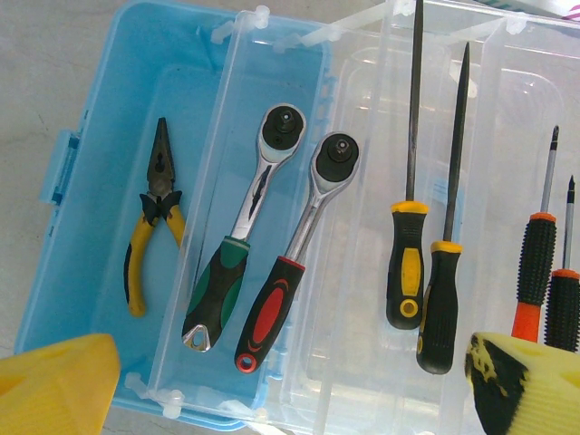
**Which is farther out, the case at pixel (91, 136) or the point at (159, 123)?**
point at (159, 123)

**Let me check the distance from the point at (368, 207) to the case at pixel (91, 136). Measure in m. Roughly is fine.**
0.21

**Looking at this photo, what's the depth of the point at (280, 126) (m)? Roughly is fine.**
0.21

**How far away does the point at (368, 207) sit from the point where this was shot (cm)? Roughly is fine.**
30

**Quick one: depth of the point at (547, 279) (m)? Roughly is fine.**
0.17

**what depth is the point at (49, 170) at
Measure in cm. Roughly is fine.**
22

